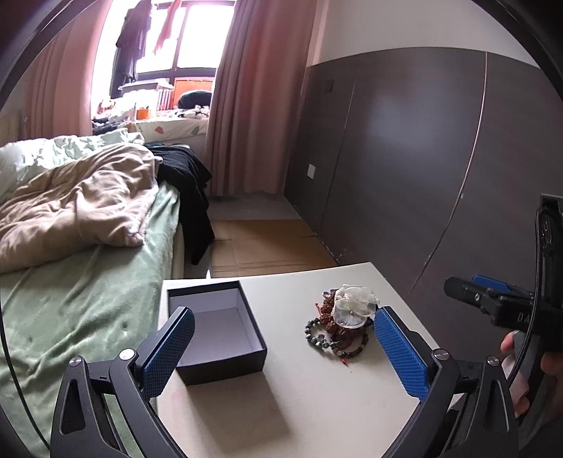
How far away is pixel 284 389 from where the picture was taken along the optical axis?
0.736ft

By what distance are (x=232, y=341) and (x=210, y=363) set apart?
8.4cm

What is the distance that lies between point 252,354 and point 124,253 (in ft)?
1.154

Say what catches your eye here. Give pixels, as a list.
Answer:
- bed [88,282]

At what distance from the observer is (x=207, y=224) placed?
1.075 m

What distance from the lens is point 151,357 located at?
0.064 metres

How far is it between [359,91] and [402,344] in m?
1.199

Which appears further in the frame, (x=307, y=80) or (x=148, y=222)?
(x=307, y=80)

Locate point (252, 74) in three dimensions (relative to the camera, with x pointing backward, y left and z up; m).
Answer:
(-1.186, 0.223, 1.212)

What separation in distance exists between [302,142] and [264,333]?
1506 millimetres

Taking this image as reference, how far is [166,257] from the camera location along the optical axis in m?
0.450

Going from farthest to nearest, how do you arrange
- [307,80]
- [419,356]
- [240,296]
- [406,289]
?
1. [307,80]
2. [406,289]
3. [240,296]
4. [419,356]

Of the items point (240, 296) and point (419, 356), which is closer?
point (419, 356)

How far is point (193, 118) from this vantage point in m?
1.336

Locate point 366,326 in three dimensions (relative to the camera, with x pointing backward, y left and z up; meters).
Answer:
(-0.317, -0.135, -0.133)

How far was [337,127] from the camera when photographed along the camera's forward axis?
1085 millimetres

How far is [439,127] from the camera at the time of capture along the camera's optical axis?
52.5cm

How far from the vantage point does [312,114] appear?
1316 mm
